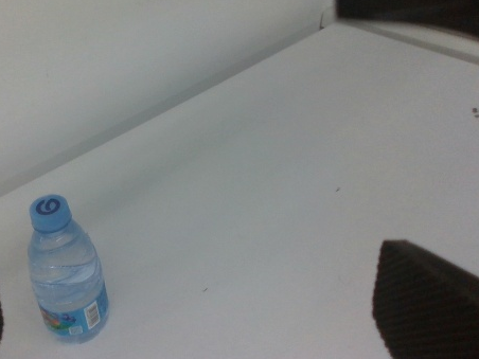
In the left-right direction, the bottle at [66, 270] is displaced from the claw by 89 millimeters left.
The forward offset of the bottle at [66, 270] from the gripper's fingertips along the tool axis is 248 millimeters.
